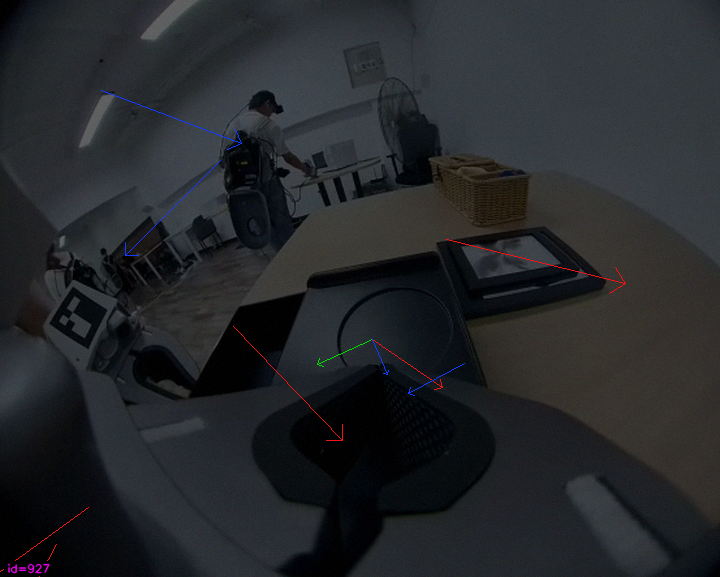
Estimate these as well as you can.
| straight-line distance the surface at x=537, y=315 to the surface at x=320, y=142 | 3032 millimetres |
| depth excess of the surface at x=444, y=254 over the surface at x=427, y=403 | 209 millimetres |
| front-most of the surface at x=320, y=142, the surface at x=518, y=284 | the surface at x=518, y=284 |
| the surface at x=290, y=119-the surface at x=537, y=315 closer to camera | the surface at x=537, y=315 |
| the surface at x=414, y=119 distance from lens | 1316 millimetres |
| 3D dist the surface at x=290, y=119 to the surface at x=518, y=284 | 3168 millimetres |
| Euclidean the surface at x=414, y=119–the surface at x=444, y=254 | 1798 millimetres |
